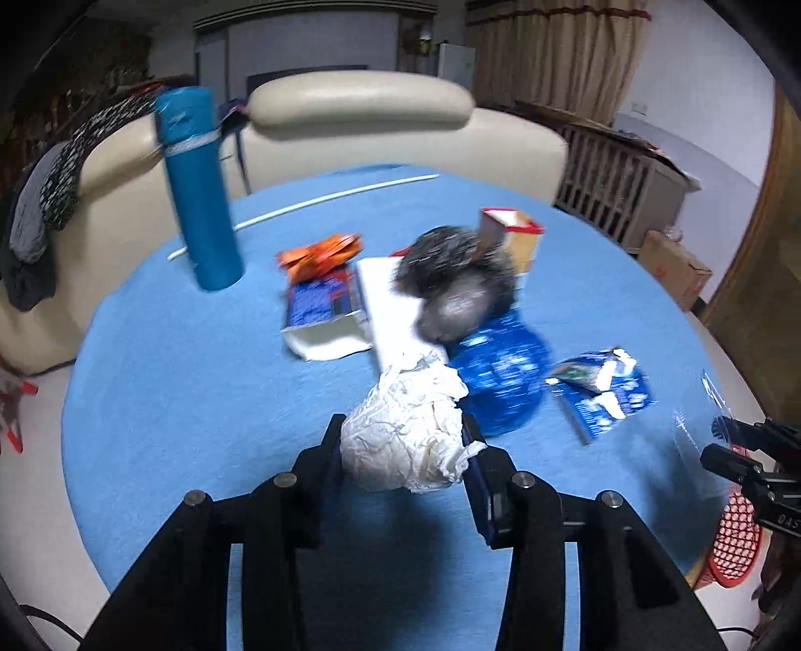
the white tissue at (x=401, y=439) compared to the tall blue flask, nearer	white tissue
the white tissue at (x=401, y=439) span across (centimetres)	4.1
